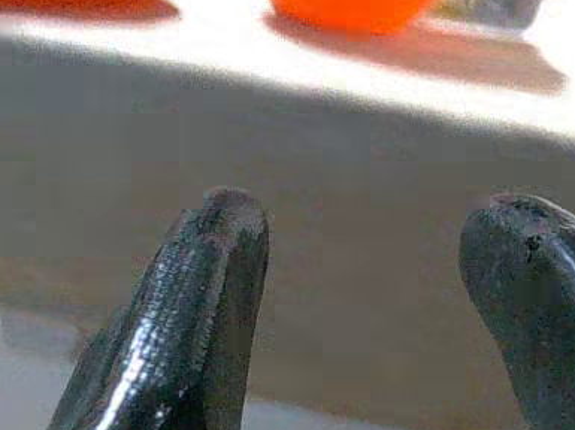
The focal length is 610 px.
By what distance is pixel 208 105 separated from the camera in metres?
0.259

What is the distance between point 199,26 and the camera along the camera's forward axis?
315 millimetres

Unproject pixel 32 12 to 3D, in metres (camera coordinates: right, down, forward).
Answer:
(-0.116, -0.092, 0.277)

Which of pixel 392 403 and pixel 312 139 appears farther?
pixel 392 403

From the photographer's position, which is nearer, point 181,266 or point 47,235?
point 181,266

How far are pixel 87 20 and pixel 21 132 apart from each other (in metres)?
0.060

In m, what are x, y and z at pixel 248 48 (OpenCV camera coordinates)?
(-0.018, -0.080, 0.287)

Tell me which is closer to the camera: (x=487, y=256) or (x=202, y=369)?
(x=202, y=369)

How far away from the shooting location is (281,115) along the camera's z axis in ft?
0.839

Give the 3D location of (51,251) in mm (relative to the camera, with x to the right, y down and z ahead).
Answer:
(-114, 17, 304)

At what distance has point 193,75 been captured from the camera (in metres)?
0.255

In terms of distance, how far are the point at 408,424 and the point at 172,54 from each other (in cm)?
22.8

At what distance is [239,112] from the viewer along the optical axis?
0.258 metres

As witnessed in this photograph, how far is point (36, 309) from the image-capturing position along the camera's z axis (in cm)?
33.2

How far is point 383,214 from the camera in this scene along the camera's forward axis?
0.879 ft

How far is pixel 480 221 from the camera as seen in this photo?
0.095 m

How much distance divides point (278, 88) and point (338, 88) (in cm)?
2.5

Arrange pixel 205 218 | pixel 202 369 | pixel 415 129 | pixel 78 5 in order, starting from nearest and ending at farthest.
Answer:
pixel 202 369
pixel 205 218
pixel 415 129
pixel 78 5

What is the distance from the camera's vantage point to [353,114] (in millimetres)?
251

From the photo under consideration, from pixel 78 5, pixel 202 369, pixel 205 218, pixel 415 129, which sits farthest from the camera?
pixel 78 5

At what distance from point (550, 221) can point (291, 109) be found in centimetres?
18.3

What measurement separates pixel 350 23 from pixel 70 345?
0.813 ft
